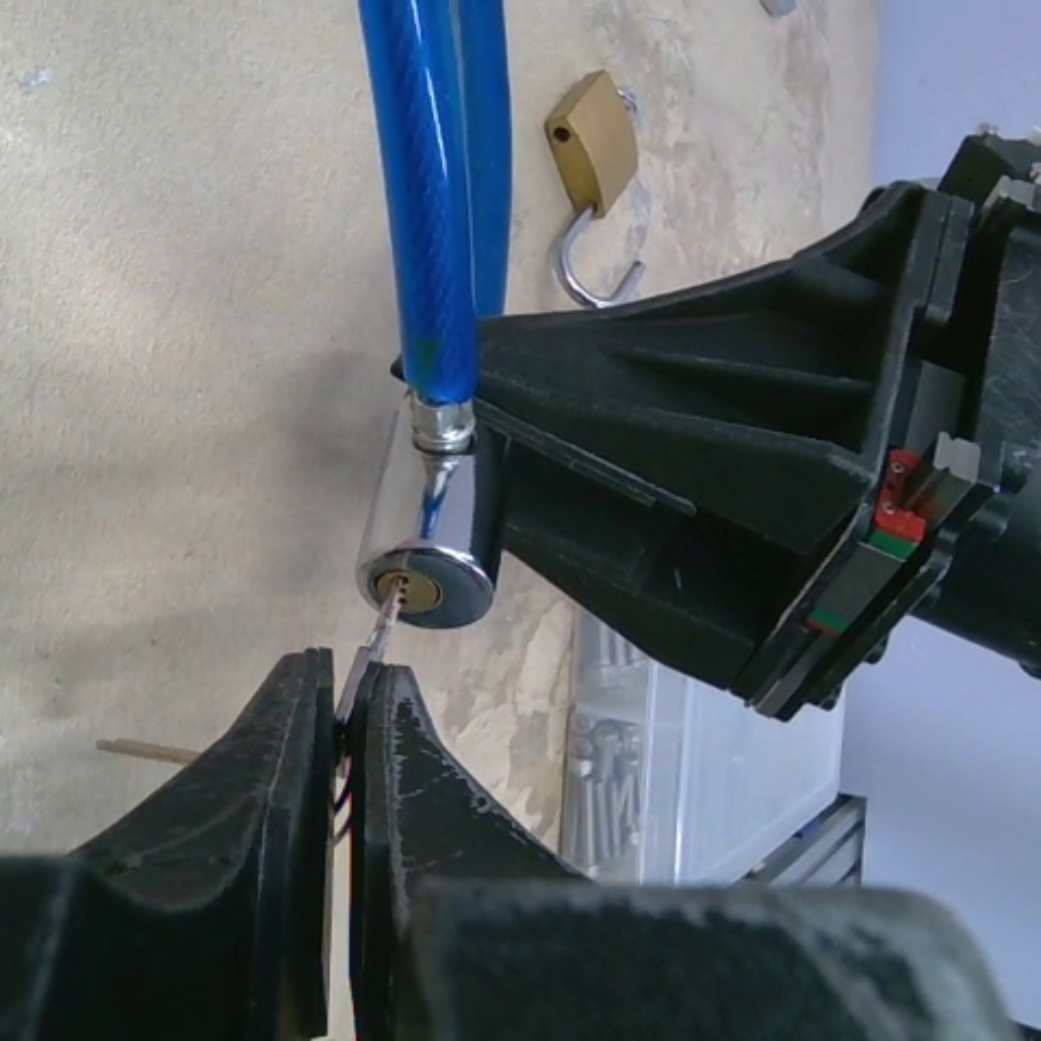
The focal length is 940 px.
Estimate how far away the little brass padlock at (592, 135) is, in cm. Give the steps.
True size ≈ 3.8 cm
Edges: (575, 85), (614, 200)
Apparent size = √((614 - 575)² + (200 - 85)²) = 121 px
Depth = focal length · true size / apparent size = 940 · 3.8 / 121 = 29.5 cm
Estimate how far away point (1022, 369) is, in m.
0.158
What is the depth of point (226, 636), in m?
0.206
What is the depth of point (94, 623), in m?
0.180
